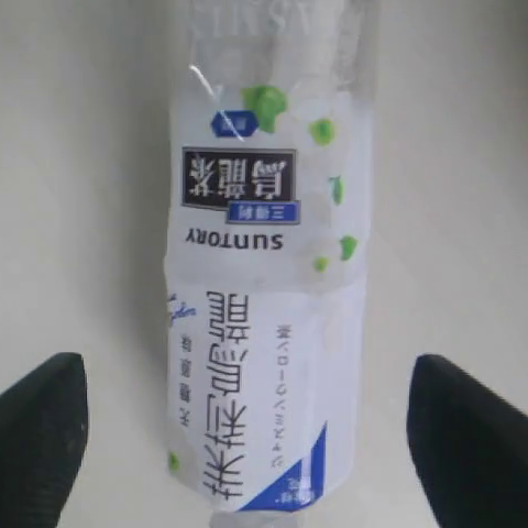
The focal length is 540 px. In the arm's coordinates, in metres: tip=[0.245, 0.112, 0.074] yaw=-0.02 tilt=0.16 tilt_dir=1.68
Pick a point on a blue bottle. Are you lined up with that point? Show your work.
Blue bottle: pixel (265, 298)
Going straight down, the gripper lands at: (245, 343)
Offset right in the image ≈ 0.005 m
Offset up in the image ≈ 0.013 m
Image right, in the arm's axes = (cos(yaw), sin(yaw)) = (cos(-0.02), sin(-0.02)) = (1.000, -0.020)
Image up, in the arm's axes = (-sin(yaw), cos(yaw)) = (0.020, 1.000)
Move = offset right × image right + offset up × image up = 0.005 × (1.000, -0.020) + 0.013 × (0.020, 1.000) = (0.005, 0.013) m
Goal = tip + move = (0.245, 0.112) + (0.005, 0.013) = (0.250, 0.125) m
Distance to move = √(0.005² + 0.013²) = 0.014 m
Lined up (within 0.02 m)? 0.014 < 0.02, so yes
